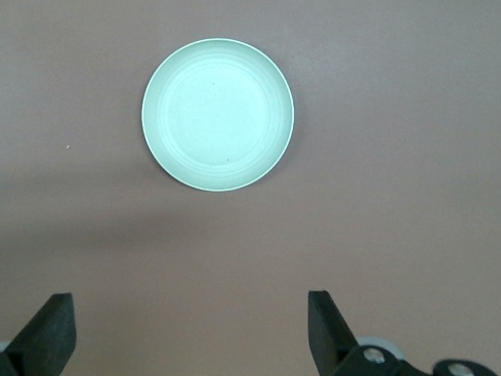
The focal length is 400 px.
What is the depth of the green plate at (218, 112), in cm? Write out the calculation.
Real size ~ 22.7 cm
Edge pixels: (218, 39), (218, 191)
Apparent size = 191 - 39 = 152 px
Depth = focal length * real size / apparent size = 400 * 22.7 / 152 = 59.7 cm
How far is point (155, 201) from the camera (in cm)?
62.6
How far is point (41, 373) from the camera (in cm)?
12.1
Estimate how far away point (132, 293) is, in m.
0.642
